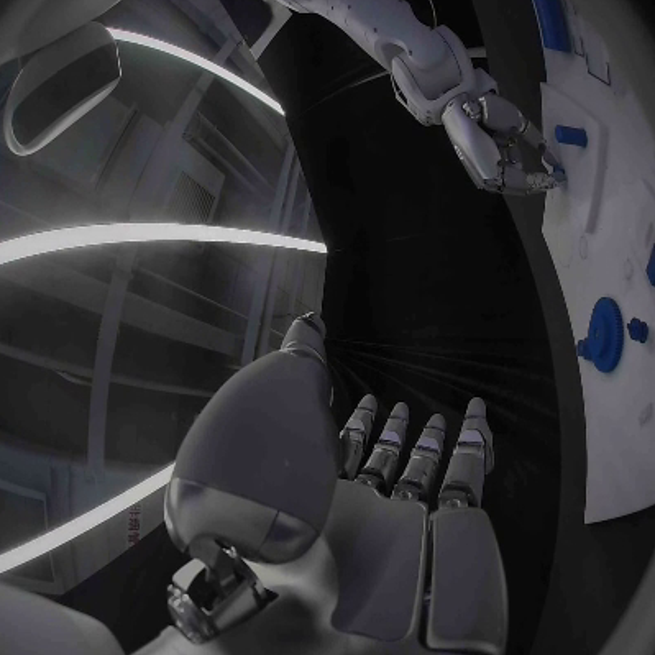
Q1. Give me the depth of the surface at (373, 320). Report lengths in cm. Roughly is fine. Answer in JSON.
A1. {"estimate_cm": 158}

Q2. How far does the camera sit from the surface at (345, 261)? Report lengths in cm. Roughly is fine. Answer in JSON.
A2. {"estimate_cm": 198}

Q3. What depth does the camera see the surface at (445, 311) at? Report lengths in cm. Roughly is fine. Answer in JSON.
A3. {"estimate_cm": 122}

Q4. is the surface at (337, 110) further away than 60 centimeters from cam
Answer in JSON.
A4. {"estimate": true}

